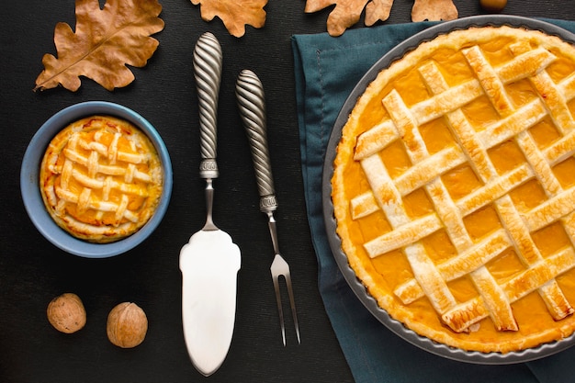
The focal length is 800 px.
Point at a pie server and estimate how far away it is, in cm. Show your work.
Position in the image: (210, 242)
Edges: (208, 32), (208, 374)
Size in pixels = 374 − 32 = 342 px
Actual size ≈ 27.6 cm
Distance from the camera = focal length × actual size ÷ size in pixels = 800 × 27.6 ÷ 342 = 64.6 cm
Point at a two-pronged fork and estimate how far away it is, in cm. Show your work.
Position in the image: (264, 177)
Edges: (244, 70), (299, 340)
Size in pixels = √((299 − 244)² + (340 − 70)²) = 276 px
Actual size ≈ 22.2 cm
Distance from the camera = focal length × actual size ÷ size in pixels = 800 × 22.2 ÷ 276 = 64.3 cm
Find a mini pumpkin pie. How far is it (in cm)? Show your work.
Position in the image: (101, 179)
Edges: (97, 116), (104, 242)
Size in pixels = √((104 − 97)² + (242 − 116)²) = 126 px
Actual size ≈ 9.9 cm
Distance from the camera = focal length × actual size ÷ size in pixels = 800 × 9.9 ÷ 126 = 62.9 cm
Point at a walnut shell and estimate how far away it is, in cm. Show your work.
Position in the image: (127, 325)
Edges: (123, 347), (130, 302)
Size in pixels = √((130 − 123)² + (347 − 302)²) = 46 px
Actual size ≈ 3.7 cm
Distance from the camera = focal length × actual size ÷ size in pixels = 800 × 3.7 ÷ 46 = 64.3 cm
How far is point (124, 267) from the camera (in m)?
0.669
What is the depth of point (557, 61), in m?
0.591
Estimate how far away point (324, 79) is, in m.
0.651
